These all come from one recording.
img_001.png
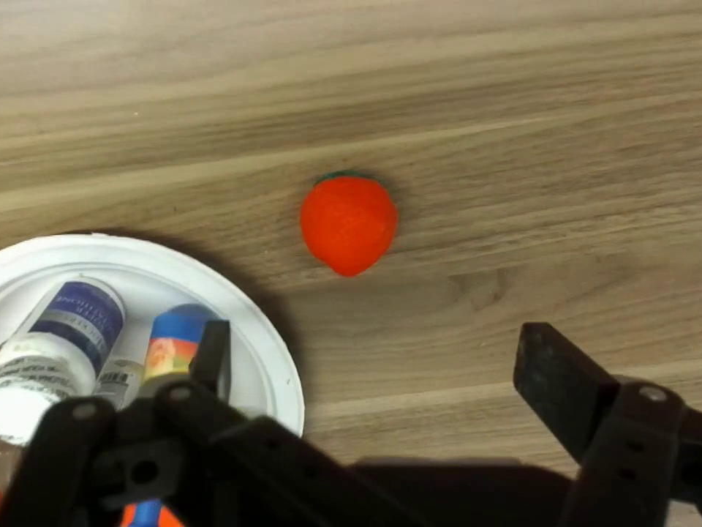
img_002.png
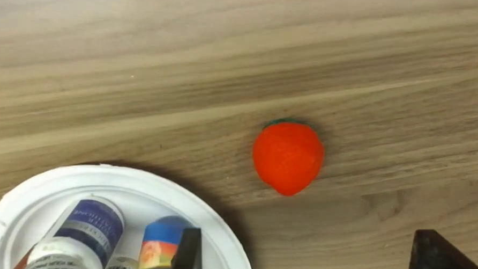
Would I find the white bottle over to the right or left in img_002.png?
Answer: left
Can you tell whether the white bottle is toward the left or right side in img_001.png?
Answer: left
